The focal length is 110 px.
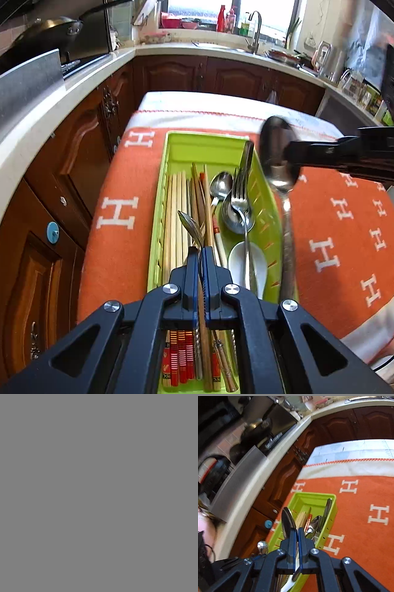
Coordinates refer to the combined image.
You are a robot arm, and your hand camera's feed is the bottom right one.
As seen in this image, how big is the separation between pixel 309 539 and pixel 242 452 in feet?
3.113

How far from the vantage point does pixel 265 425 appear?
1.788 ft

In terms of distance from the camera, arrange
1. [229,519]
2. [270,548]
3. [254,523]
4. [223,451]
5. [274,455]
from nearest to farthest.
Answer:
[270,548] < [229,519] < [254,523] < [274,455] < [223,451]

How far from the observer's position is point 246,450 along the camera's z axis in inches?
26.44

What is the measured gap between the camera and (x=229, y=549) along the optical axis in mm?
288

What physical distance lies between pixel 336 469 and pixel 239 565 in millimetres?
331

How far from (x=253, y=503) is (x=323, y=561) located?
382mm

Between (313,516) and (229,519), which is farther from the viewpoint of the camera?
(229,519)

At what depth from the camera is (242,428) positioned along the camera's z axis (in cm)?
80.8

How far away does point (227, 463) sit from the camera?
457 millimetres

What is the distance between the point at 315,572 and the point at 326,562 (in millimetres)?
12

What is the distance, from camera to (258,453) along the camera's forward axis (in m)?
0.450

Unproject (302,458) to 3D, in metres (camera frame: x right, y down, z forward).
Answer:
(0.040, -0.221, 0.623)

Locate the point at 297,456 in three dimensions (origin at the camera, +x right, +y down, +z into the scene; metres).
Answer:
(0.008, -0.219, 0.588)

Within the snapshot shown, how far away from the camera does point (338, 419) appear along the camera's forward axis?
2.023 ft

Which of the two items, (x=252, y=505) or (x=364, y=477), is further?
(x=252, y=505)

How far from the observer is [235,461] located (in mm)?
756

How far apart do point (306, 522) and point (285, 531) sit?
0.128 m

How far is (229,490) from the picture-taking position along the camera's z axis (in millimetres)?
355

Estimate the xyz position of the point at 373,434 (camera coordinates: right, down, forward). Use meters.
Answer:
(0.595, -0.478, 0.558)

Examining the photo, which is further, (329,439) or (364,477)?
(329,439)

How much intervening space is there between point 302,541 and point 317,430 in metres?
0.921

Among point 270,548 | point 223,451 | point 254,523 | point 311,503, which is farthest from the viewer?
point 223,451
